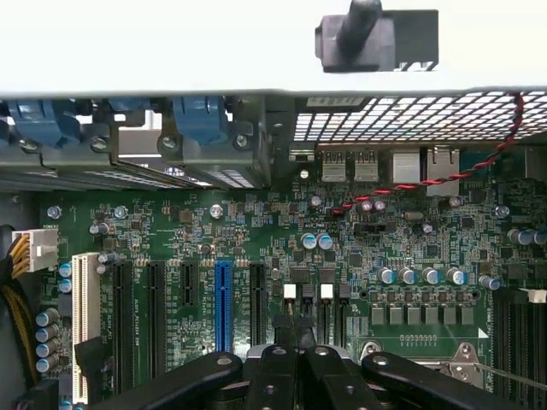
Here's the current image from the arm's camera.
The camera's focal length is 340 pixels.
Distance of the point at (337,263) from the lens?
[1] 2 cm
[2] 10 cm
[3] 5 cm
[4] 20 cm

4

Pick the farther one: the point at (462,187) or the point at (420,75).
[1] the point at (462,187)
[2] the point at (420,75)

1

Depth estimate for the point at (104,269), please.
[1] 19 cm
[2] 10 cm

1

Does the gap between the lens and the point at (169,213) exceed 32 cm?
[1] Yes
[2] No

2

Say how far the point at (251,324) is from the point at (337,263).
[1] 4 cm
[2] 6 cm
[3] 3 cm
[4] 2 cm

2

